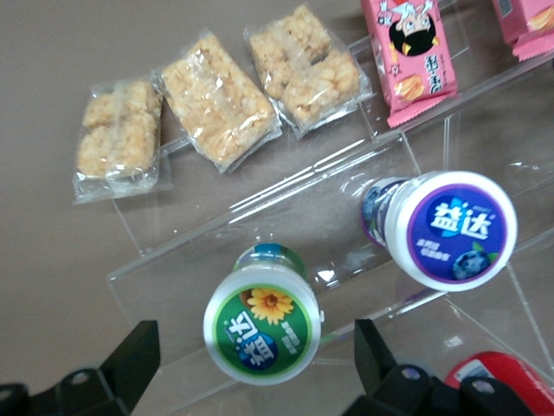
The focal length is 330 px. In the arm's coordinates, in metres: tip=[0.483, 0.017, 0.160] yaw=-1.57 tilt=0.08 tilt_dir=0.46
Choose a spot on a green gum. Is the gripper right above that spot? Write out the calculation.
Green gum: pixel (262, 325)
Going straight down, the gripper lands at: (259, 323)
Offset right in the image ≈ 0.001 m
Offset up in the image ≈ 0.001 m
Image right, in the arm's axes = (cos(yaw), sin(yaw)) = (cos(-1.57), sin(-1.57)) = (0.001, -1.000)
Image up, in the arm's axes = (-sin(yaw), cos(yaw)) = (1.000, 0.001)
Move = offset right * image right + offset up * image up = 0.001 * (0.001, -1.000) + 0.001 * (1.000, 0.001) = (0.001, -0.001) m
New position = tip + move = (0.483, 0.017) + (0.001, -0.001) = (0.484, 0.016) m
Length of the move = sqrt(0.001^2 + (-0.001)^2) = 0.001 m
Lined up (within 0.02 m)? 0.001 < 0.02, so yes
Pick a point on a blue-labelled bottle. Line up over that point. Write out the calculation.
Blue-labelled bottle: pixel (450, 230)
Going straight down, the gripper lands at: (259, 323)
Offset right in the image ≈ 0.085 m
Offset up in the image ≈ 0.043 m
Image right, in the arm's axes = (cos(yaw), sin(yaw)) = (cos(-1.57), sin(-1.57)) = (0.001, -1.000)
Image up, in the arm's axes = (-sin(yaw), cos(yaw)) = (1.000, 0.001)
Move = offset right * image right + offset up * image up = 0.085 * (0.001, -1.000) + 0.043 * (1.000, 0.001) = (0.043, -0.085) m
New position = tip + move = (0.483, 0.017) + (0.043, -0.085) = (0.526, -0.068) m
Length of the move = sqrt(0.043^2 + (-0.085)^2) = 0.095 m
Already lined up (within 0.02 m)? 0.095 >= 0.02, so no
